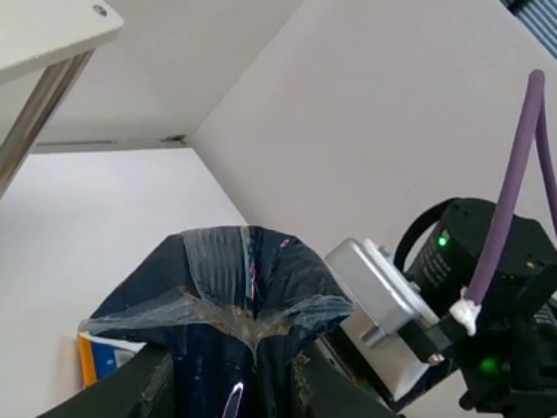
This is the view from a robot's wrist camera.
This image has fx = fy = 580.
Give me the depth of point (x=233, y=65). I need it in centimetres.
105.5
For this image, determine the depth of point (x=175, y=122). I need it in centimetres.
109.6
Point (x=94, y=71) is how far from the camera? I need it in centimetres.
82.8
